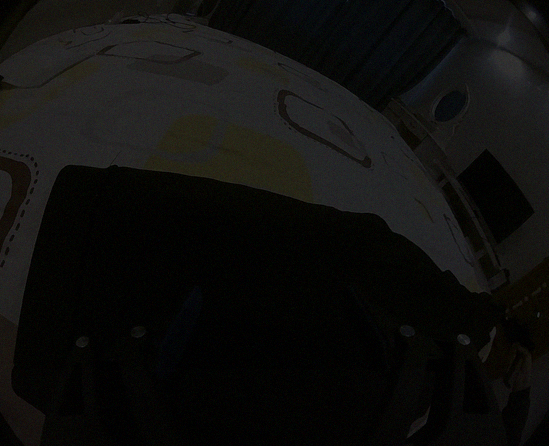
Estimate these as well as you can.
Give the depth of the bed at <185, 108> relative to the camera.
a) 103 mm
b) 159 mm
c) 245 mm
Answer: c) 245 mm
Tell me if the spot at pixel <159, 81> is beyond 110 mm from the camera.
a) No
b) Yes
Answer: b) Yes
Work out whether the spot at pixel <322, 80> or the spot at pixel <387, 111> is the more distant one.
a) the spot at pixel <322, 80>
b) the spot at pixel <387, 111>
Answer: b) the spot at pixel <387, 111>
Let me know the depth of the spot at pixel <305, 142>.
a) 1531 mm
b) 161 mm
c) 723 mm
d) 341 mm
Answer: d) 341 mm
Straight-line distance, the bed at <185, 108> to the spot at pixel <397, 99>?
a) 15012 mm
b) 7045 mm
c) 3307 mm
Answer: c) 3307 mm
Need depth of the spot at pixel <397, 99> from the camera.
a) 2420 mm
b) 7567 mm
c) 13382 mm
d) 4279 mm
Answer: a) 2420 mm
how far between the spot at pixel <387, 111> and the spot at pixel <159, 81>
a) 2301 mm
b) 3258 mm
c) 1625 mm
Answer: b) 3258 mm
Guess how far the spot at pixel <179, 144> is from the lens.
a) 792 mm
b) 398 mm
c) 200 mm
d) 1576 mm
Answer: c) 200 mm
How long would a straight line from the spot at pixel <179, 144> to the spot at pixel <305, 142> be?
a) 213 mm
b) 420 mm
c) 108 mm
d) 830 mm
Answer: a) 213 mm
